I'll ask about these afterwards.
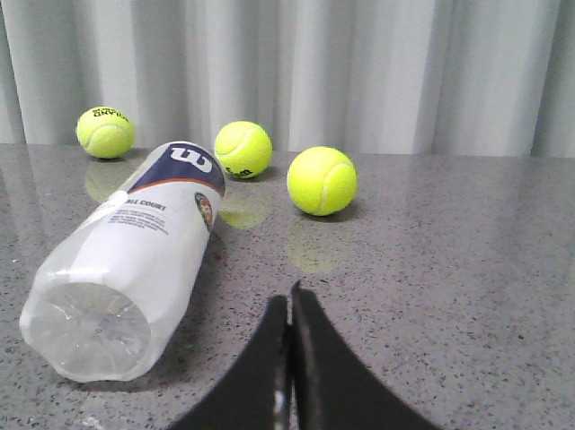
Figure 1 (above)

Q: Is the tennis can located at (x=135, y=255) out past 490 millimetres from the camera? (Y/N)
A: N.
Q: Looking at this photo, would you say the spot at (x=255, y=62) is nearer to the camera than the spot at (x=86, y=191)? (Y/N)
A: N.
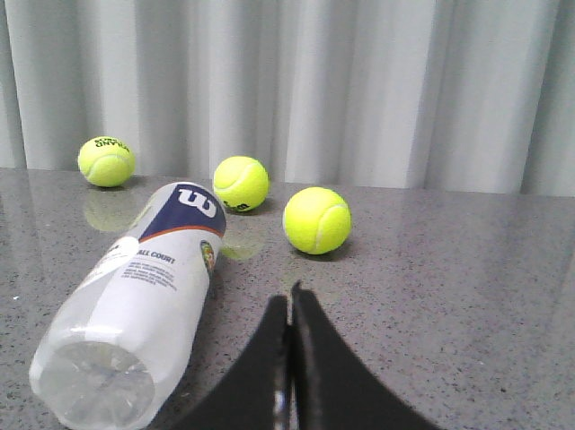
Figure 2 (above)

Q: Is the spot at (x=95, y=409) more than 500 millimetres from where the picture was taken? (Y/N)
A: N.
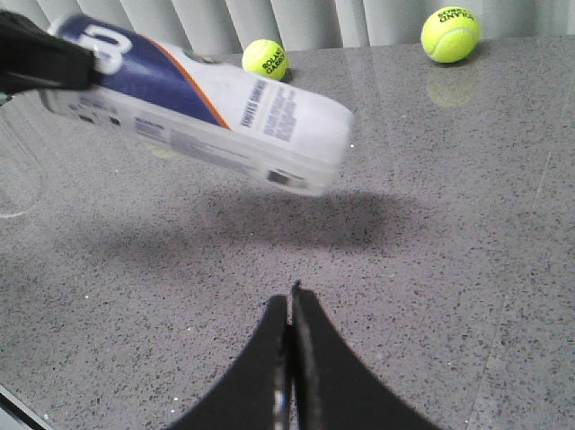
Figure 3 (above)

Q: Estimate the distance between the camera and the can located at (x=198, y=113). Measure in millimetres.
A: 293 millimetres from the camera.
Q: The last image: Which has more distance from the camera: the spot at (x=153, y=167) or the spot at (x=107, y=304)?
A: The spot at (x=153, y=167) is further.
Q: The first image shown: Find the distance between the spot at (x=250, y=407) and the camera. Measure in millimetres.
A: 67 millimetres.
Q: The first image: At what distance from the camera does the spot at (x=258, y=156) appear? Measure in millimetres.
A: Maybe 510 millimetres.
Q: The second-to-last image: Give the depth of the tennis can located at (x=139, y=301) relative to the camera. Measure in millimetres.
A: Its depth is about 229 millimetres.
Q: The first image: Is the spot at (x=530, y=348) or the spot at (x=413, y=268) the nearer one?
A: The spot at (x=530, y=348), it seems.
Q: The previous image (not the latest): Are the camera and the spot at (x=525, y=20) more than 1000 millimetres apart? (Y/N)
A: N.
